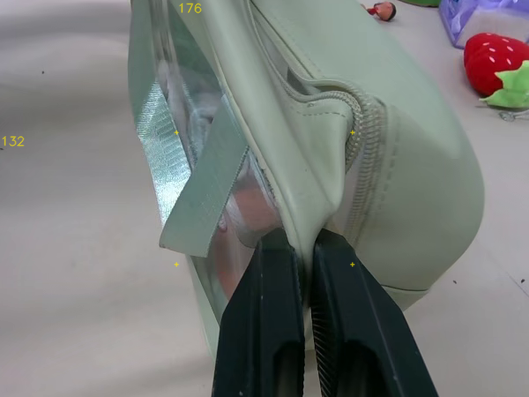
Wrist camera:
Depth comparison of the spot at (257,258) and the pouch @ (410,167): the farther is the pouch @ (410,167).
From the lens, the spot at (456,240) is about 115mm away.
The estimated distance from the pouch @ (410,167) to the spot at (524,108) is 400mm.
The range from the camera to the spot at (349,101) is 94mm.
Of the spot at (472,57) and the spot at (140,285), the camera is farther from the spot at (472,57).
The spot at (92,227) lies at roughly 224mm from the camera.
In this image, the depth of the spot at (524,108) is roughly 391mm.
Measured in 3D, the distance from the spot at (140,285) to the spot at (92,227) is 55mm.
